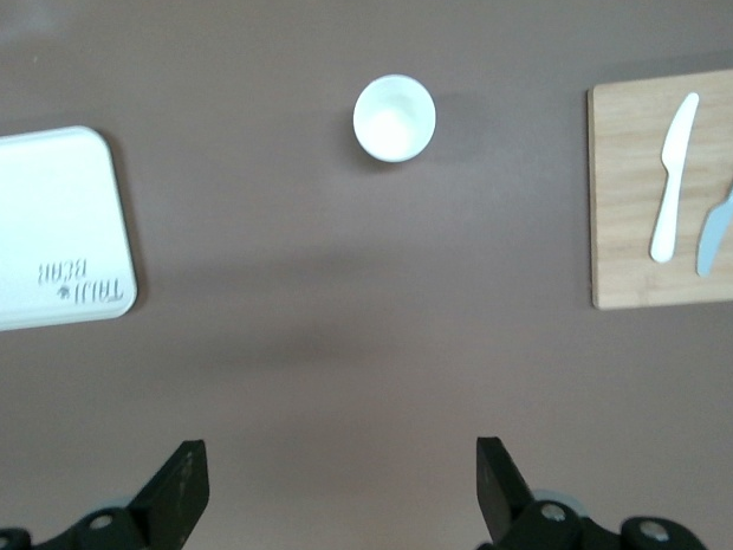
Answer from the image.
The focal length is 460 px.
Give a pixel on any tray, and its distance along the optical axis in centimeters. Answer: (57, 225), 54 cm
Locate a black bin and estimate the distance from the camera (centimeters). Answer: I don't see any black bin in this image.
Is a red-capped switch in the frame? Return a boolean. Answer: False
